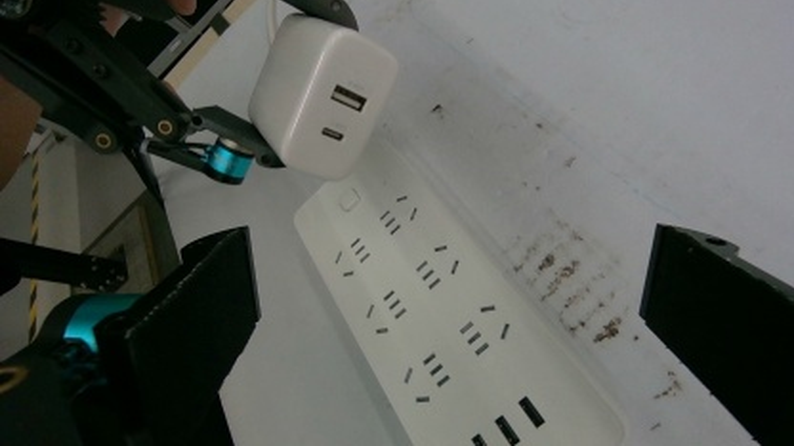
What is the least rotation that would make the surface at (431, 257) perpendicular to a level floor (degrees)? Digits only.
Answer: 90
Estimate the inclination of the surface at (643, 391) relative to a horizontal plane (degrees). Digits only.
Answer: 0
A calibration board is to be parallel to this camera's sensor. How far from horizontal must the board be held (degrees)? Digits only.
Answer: 34
